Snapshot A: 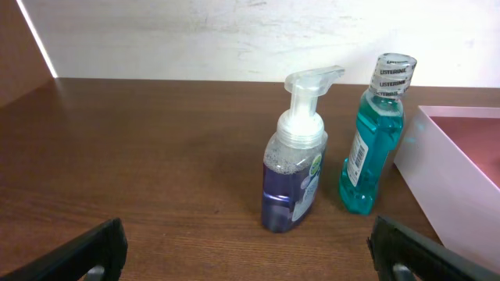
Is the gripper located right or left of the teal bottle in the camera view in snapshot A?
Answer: left
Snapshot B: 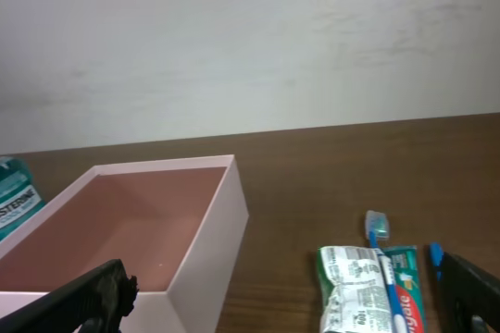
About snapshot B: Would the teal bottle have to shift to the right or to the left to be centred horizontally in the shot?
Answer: right
